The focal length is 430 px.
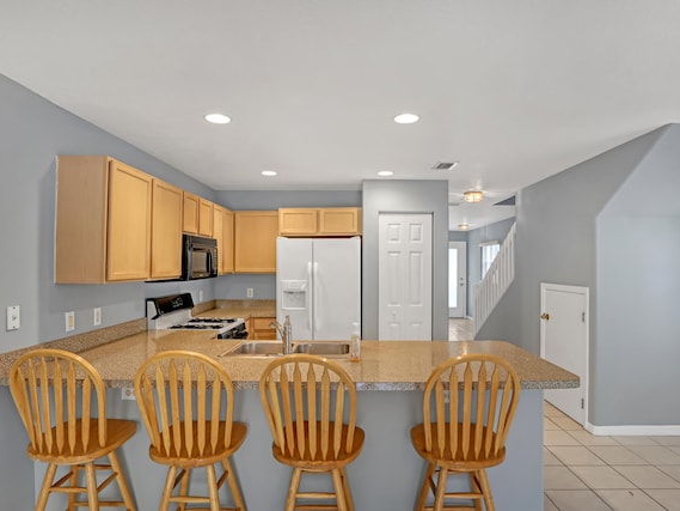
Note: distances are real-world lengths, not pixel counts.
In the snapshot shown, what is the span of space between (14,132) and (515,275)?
16.7ft

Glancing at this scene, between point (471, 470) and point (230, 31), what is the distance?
2.07m

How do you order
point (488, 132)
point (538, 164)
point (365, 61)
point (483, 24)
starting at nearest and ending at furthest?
point (483, 24) < point (365, 61) < point (488, 132) < point (538, 164)

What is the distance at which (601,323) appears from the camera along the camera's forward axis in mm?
3619

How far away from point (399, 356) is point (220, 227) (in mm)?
2723

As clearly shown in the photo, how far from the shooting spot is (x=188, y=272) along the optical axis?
360cm

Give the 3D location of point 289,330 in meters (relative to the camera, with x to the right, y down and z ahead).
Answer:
(-0.33, 0.50, 2.86)

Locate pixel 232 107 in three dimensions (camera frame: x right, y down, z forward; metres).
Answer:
(-0.61, -0.85, 2.49)

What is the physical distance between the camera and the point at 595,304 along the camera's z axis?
3635mm

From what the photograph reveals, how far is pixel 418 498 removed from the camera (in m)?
2.20

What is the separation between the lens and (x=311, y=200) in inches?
205

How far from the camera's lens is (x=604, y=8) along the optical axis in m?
1.51

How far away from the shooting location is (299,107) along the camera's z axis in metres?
2.48

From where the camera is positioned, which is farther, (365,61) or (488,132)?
(488,132)

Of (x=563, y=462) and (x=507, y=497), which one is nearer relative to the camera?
(x=507, y=497)

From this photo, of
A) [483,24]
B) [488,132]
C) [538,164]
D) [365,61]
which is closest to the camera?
[483,24]

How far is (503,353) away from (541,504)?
0.80 m

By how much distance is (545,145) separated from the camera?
3256 mm

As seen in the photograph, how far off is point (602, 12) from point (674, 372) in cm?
336

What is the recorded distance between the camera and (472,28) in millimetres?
1652

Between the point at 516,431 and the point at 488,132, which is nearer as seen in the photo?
the point at 516,431

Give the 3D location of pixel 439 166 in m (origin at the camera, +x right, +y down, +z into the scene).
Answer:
(0.91, -0.81, 3.95)

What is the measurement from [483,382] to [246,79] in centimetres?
179
